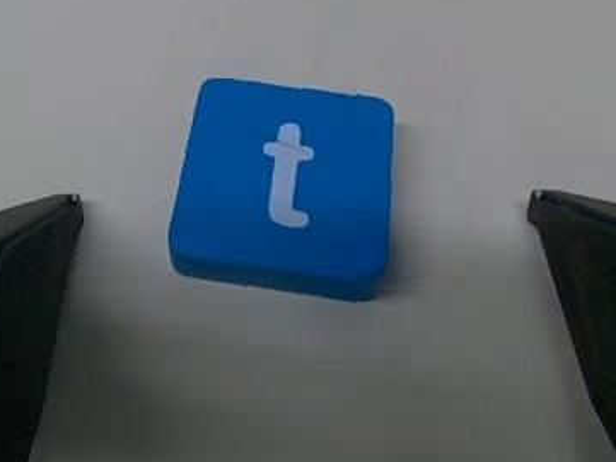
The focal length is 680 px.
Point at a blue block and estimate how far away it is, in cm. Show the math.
Pixel: (284, 203)
Endpoints: (183, 171), (389, 203)
Apparent span = √((389 − 183)² + (203 − 171)²) = 208 px
Actual span ≈ 2.9 cm
Distance from the camera = focal length × actual span ÷ apparent span = 680 × 2.9 ÷ 208 = 9.5 cm
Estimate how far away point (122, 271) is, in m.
0.099
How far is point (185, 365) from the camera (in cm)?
9.3
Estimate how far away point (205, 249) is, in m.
0.089
